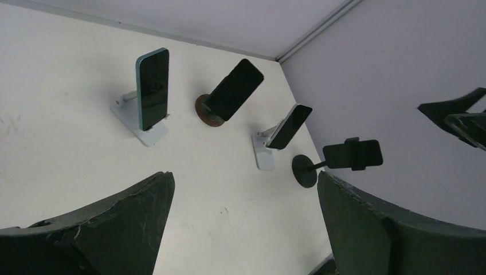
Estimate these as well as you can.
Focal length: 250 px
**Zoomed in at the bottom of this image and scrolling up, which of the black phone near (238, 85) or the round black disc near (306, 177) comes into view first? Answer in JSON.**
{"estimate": "the round black disc"}

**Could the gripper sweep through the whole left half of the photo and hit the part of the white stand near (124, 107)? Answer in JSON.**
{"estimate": "yes"}

